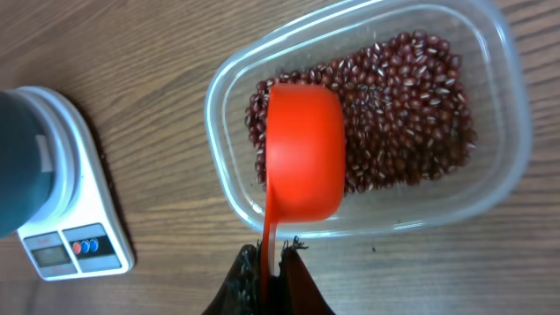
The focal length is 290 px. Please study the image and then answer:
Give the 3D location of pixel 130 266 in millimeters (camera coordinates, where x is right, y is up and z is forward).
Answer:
(-161, -117, 304)

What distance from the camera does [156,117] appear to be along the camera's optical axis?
0.904 ft

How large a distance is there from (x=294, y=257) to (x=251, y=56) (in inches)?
4.55

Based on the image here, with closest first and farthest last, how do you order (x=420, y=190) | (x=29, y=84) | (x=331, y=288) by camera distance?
(x=420, y=190) < (x=331, y=288) < (x=29, y=84)

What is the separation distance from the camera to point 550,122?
178mm

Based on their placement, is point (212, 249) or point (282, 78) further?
point (212, 249)

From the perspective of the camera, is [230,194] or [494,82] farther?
[230,194]

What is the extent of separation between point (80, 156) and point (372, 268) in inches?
11.61

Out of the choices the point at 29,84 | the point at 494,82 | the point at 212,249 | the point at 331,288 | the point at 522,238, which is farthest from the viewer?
the point at 29,84

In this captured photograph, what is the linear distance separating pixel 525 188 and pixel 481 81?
0.317 feet

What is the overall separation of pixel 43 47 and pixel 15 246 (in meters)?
0.275

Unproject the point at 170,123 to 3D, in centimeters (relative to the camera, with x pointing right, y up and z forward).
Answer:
(-10.4, 3.2, 27.1)

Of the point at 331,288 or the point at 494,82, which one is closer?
the point at 494,82

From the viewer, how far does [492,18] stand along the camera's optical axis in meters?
0.121

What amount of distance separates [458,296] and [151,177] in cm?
28.7

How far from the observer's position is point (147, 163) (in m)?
0.288

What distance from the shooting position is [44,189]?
269mm

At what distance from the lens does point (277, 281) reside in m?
0.073

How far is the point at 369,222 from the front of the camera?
0.153 metres

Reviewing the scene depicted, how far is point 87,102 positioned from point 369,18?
0.297m

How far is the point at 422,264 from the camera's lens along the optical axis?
0.216 metres

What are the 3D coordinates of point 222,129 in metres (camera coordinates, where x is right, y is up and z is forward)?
(-0.035, 0.017, 0.175)

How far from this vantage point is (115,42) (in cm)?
27.7
